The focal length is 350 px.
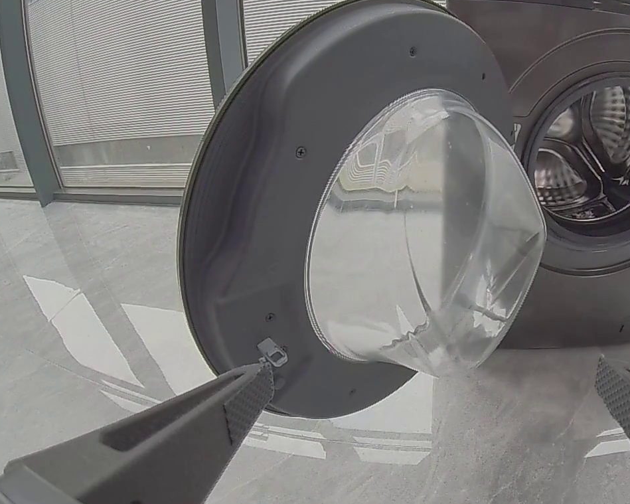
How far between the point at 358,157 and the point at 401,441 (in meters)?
0.576

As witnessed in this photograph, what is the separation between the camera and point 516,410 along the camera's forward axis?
59.0 centimetres

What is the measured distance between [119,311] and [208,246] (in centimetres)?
100.3

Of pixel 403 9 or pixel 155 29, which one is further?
pixel 155 29

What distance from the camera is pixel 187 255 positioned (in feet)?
0.797

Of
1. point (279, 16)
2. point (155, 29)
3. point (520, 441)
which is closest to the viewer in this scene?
point (520, 441)

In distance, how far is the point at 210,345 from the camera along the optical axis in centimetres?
26.2

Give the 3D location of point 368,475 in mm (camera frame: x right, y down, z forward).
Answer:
(70, 401, 574)

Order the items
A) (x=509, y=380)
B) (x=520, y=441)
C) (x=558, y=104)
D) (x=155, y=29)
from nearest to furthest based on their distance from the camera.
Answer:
(x=558, y=104), (x=520, y=441), (x=509, y=380), (x=155, y=29)

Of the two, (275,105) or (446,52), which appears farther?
(446,52)

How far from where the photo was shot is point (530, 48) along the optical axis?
360 mm

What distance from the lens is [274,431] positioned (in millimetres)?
687

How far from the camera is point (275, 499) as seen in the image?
0.571 m

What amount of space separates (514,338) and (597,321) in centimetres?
19.3

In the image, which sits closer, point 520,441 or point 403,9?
point 403,9

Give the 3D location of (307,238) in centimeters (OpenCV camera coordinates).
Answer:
(-0.6, -1.0, 25.6)

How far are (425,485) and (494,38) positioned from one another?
28.72 inches

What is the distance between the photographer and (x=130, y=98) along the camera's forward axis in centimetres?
150.4

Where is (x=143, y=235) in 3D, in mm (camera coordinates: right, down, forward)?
(-727, -51, 1465)

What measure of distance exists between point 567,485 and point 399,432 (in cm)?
32.3

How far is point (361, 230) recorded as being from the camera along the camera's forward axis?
0.867ft

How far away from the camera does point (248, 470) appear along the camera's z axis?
2.050 feet

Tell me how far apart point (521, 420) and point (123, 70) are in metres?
1.918
